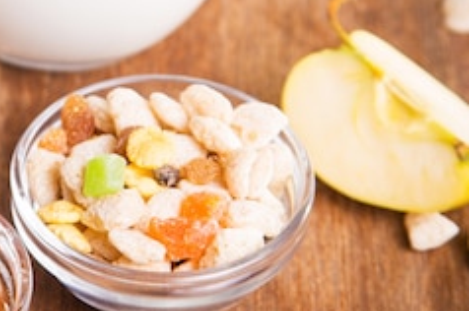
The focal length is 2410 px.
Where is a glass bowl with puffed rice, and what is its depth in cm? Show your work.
Position in the image: (160, 193)
Endpoints: (10, 186), (310, 201)
Size in pixels = sqrt((310 - 10)^2 + (201 - 186)^2) = 300 px
True size ≈ 8.2 cm
Distance from the camera = focal length * true size / size in pixels = 2410 * 8.2 / 300 = 65.9 cm
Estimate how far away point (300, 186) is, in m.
0.67
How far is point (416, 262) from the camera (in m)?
0.69
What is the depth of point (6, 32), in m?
0.73
